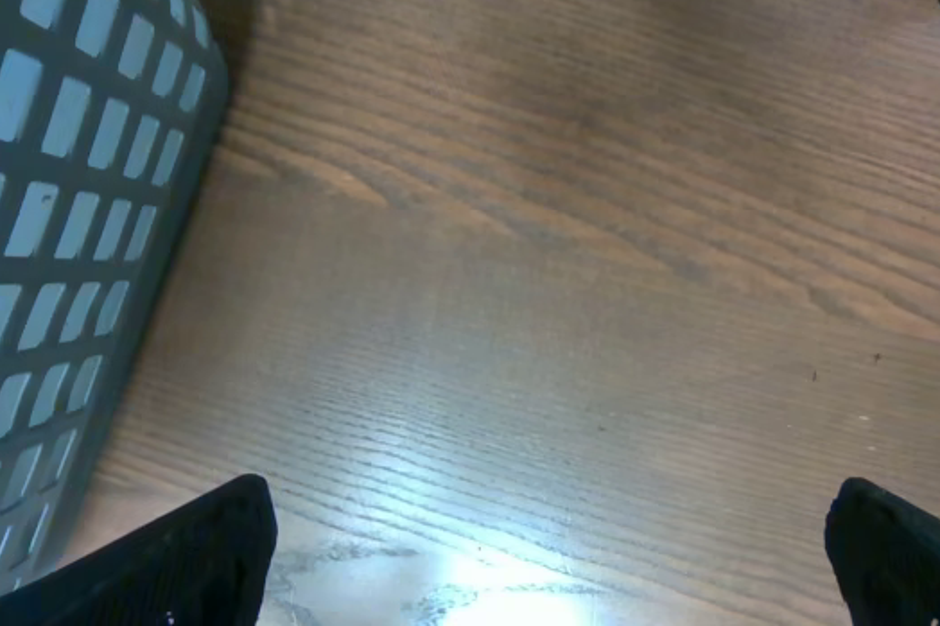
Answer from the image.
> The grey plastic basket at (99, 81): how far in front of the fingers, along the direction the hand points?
14.6 centimeters.
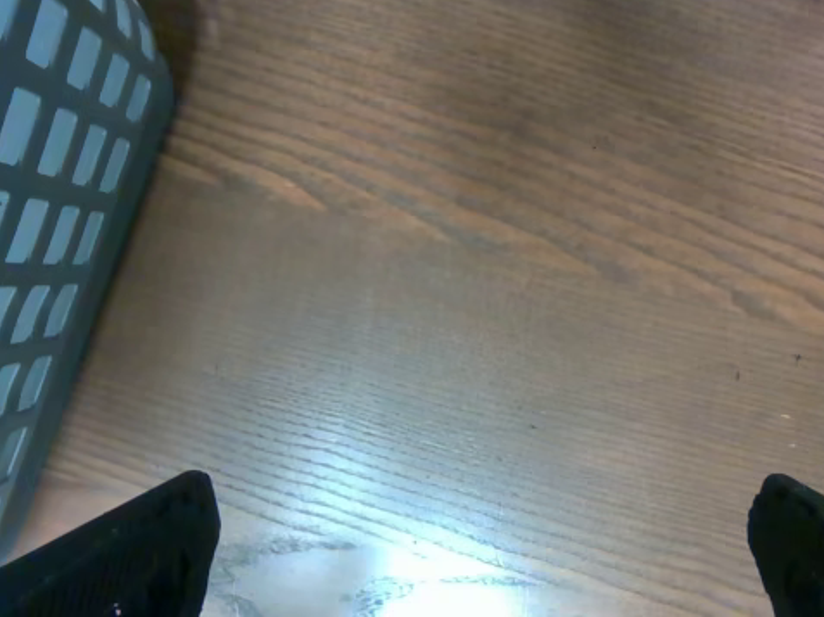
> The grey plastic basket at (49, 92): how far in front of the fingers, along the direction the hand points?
14.6 centimeters.
